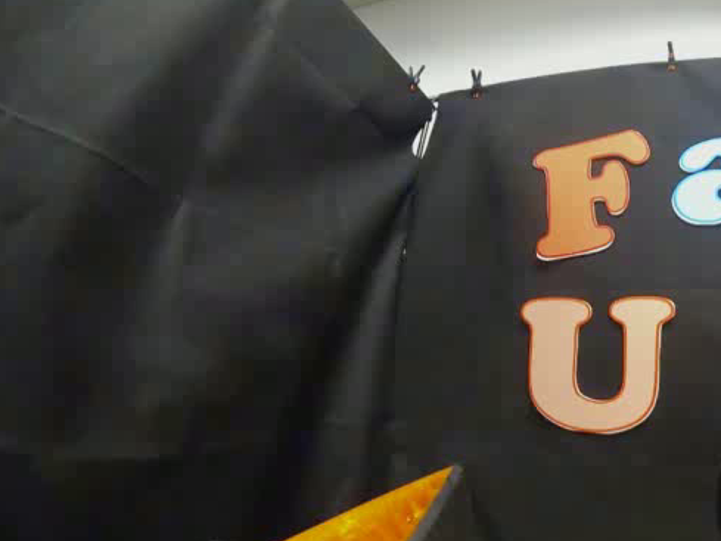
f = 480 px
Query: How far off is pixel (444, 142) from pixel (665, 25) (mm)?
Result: 1188 mm
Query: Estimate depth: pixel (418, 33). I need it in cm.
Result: 231.2 cm
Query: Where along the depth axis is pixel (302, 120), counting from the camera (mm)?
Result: 936 mm
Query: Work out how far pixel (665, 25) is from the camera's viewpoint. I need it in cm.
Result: 142.2 cm
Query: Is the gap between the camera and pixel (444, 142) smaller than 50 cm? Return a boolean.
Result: false
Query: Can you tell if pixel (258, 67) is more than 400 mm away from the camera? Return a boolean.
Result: true
